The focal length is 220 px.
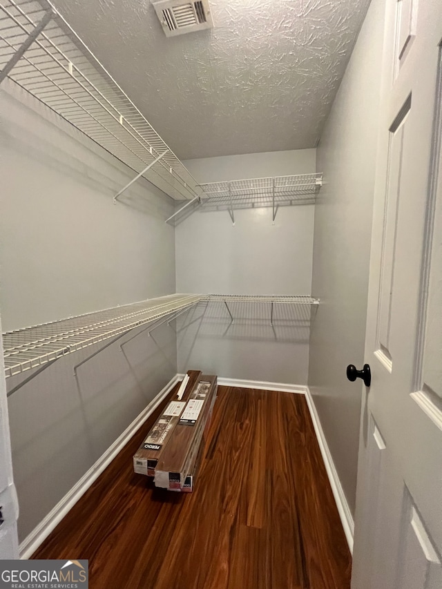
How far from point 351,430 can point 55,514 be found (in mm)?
1468

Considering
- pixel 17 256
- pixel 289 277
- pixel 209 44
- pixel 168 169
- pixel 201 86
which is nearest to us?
pixel 17 256

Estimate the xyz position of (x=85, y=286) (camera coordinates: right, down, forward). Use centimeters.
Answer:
(-75, -4, 123)

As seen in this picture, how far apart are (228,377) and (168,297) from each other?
1067mm

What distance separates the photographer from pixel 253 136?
5.93 feet

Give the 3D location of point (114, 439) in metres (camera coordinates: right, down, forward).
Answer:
(-0.72, 0.98, 1.50)

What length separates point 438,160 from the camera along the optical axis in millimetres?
385

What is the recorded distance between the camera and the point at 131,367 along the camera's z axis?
1.66 metres

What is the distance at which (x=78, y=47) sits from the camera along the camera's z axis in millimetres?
1053

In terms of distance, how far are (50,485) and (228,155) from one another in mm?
2641

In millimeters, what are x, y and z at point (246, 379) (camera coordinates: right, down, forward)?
(272, 892, 2330)

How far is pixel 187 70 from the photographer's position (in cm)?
121

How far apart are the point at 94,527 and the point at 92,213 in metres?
1.60

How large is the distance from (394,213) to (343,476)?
128 centimetres

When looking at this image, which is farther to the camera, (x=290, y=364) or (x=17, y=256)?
(x=290, y=364)

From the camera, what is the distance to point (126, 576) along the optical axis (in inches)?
35.3

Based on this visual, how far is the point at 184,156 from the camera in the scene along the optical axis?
7.10 ft

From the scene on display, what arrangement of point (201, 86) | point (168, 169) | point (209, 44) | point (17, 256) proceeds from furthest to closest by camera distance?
point (168, 169) → point (201, 86) → point (209, 44) → point (17, 256)

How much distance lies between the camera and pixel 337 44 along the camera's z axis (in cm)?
108

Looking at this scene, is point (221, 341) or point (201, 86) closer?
point (201, 86)

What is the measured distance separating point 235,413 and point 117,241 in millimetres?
1655

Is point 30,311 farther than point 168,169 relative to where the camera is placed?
No

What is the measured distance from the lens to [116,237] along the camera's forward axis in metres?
1.47
